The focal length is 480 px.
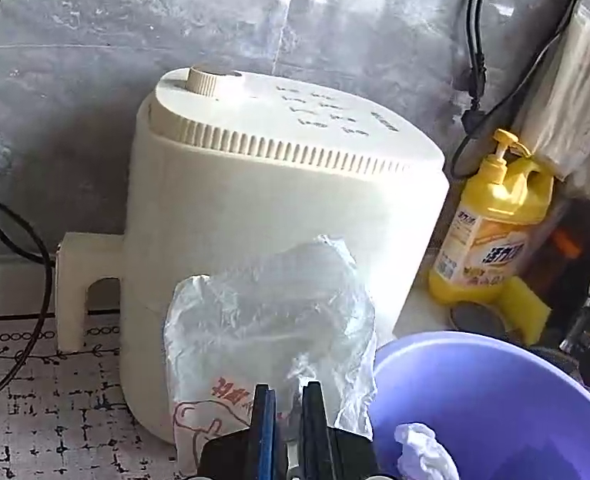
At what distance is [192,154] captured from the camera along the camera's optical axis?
8.98 inches

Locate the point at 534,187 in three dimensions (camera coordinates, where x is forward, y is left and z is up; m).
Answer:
(0.573, -0.319, 0.075)

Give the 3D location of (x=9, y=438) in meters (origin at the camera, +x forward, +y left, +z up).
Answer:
(0.301, 0.226, -0.152)

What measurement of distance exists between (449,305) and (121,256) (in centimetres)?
44.2

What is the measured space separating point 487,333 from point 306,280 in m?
0.497

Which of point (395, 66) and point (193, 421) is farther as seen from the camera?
point (395, 66)

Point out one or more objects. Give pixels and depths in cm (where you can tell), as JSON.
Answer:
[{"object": "crumpled white plastic bag", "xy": [275, 316], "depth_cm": 14.3}, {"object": "purple bin", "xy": [577, 447], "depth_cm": 24.6}, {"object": "white air fryer", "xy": [283, 240]}]

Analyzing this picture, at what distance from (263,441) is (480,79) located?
0.527m

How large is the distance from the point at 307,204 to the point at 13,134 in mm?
295

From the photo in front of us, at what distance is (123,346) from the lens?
1.092ft

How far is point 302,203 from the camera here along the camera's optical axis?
0.242 metres

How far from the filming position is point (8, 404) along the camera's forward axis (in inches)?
12.91

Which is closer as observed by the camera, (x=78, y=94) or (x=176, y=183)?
(x=176, y=183)

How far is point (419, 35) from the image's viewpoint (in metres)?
0.472

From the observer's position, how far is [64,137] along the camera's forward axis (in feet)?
1.271

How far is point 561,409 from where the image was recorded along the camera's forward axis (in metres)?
0.260

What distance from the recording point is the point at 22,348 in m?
0.386
